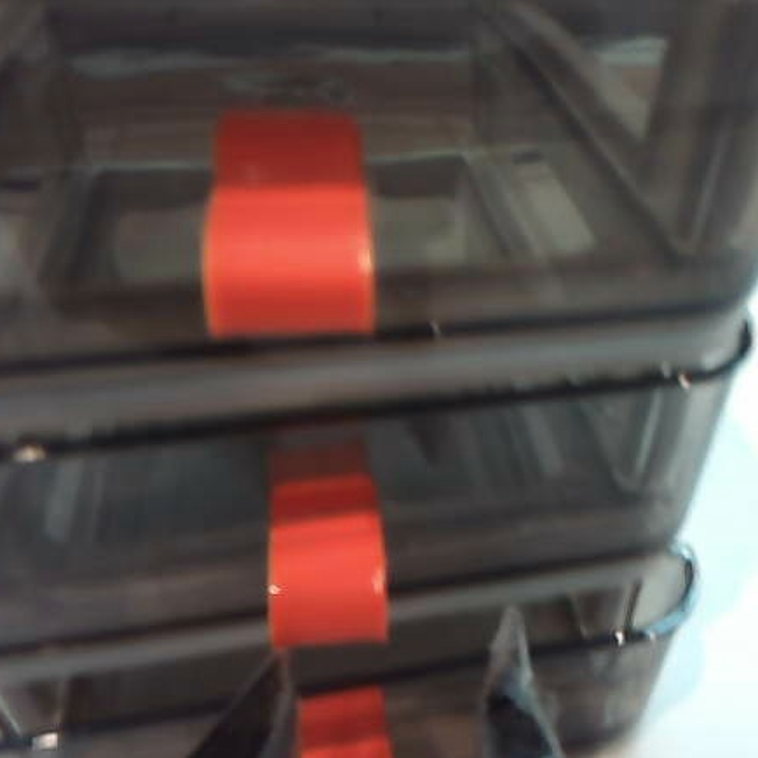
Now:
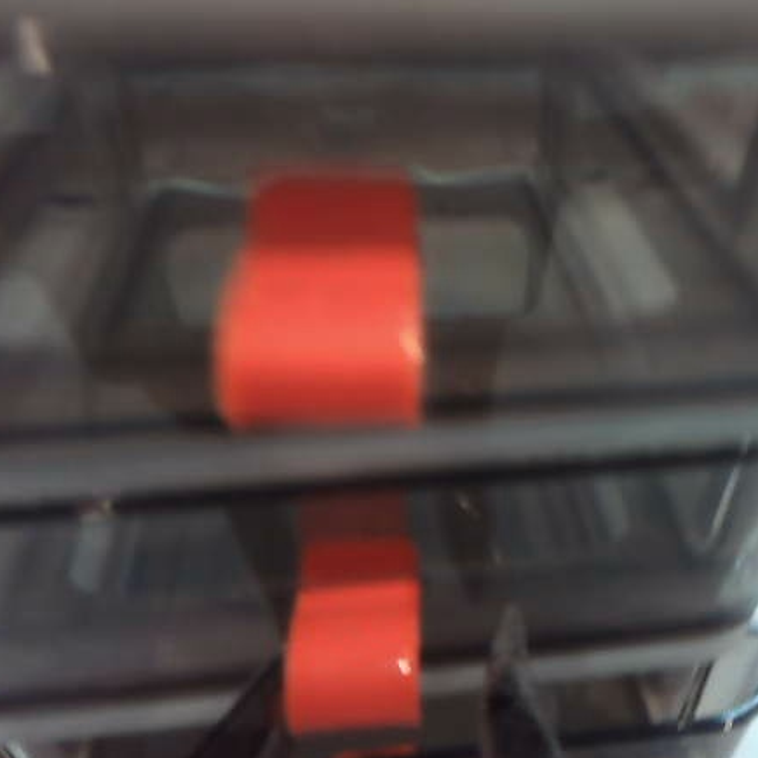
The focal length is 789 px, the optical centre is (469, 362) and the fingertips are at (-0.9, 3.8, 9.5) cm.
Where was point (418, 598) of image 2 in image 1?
[380, 526]
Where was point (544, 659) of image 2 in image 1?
[488, 587]
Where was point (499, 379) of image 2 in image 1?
[436, 309]
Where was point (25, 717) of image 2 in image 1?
[7, 660]
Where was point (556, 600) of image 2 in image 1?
[498, 533]
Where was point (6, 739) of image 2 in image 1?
out of view
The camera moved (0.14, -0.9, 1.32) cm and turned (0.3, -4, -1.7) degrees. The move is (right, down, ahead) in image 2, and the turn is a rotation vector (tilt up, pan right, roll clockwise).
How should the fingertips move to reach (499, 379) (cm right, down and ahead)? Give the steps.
In image 1: (436, 309)
Lens distortion: small
With the camera's turn undone = (436, 309) rotated by (-0.3, 4, 1.7) degrees = (493, 313)
Parallax in y = 313 - 379 = -66 px
Pixels from centre = 313 - 362 = -49 px
Depth = (focal length · move down - pixels from centre · move ahead) / parallax = (789 · (-0.9) - (-49) · 1.32) / (-66) = (-710.1 - (-64.68)) / (-66) = -645.42 / (-66) = 9.8 cm
Right of the camera = (x - centre x) · depth / focal length = (499 - 469) · 9.8 / 789 = 0.4 cm
Down from the camera = (y - centre y) · depth / focal length = (379 - 362) · 9.8 / 789 = 0.2 cm
Offset = (right, down, depth) - fingertips = (0.4, 0.2, 9.8) - (-0.9, 3.8, 9.5) = (1.3, -3.6, 0.3) cm
If I closed now, would that point be between the fingertips? no
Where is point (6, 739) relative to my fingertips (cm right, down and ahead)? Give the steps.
In image 1: out of view, so can't triangulate
Depth by eye ≈ 11.2 cm
Right of the camera = (x - centre x) · depth / focal length = (6 - 469) · 11.2 / 789 = -6.6 cm
Down from the camera = (y - centre y) · depth / focal length = (739 - 362) · 11.2 / 789 = 5.4 cm
Offset = (right, down, depth) - fingertips = (-6.6, 5.4, 11.2) - (-0.9, 3.8, 9.5) = (-5.7, 1.6, 1.7) cm
If I closed now, would that point be between the fingertips? no
